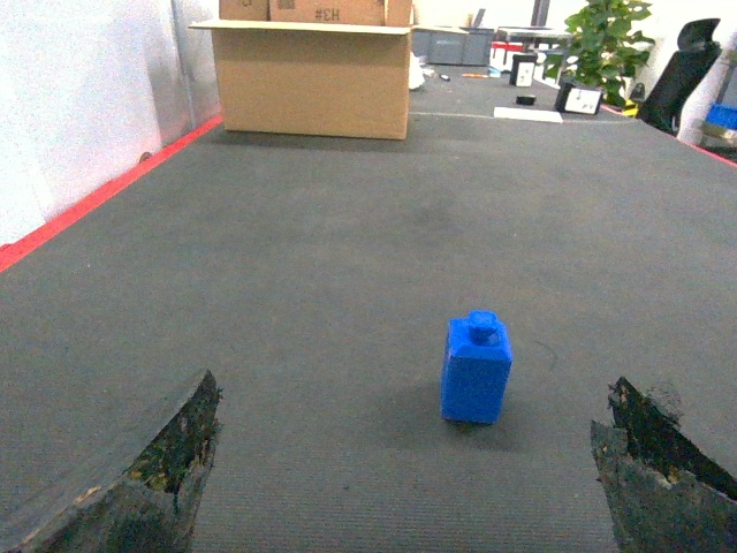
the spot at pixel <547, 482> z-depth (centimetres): 33.6
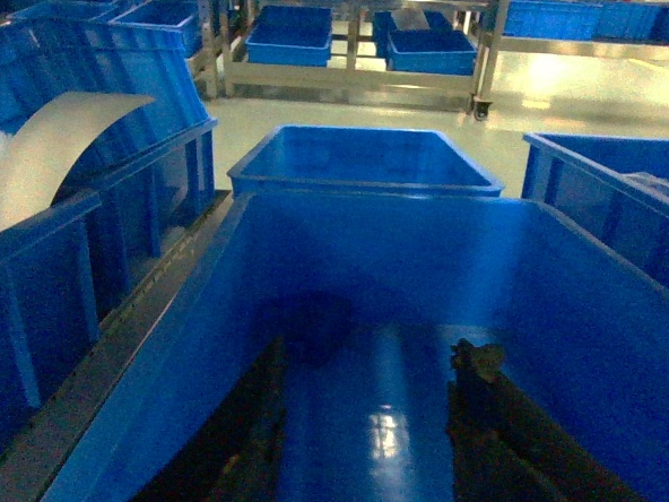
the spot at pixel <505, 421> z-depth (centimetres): 7.3
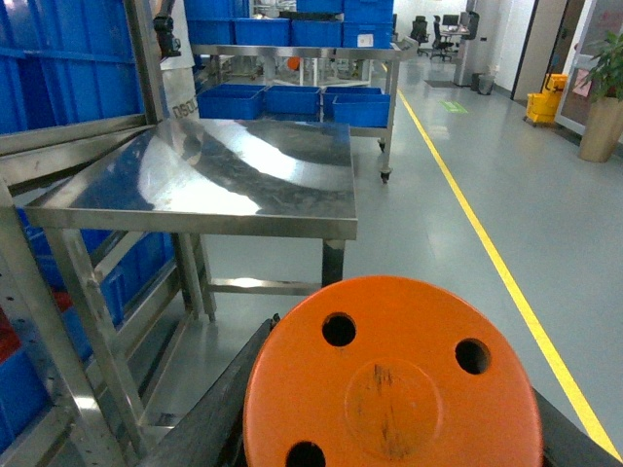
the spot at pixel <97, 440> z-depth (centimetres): 87.3
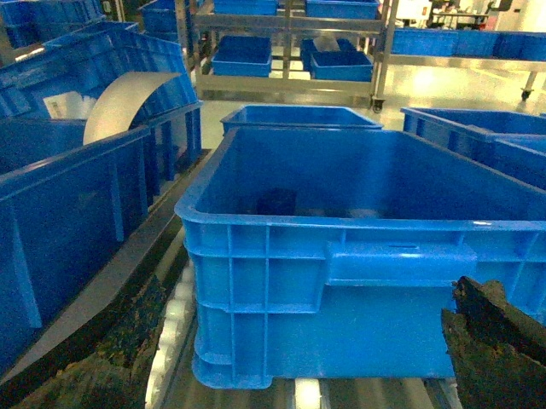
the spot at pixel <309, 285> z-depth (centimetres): 25.7
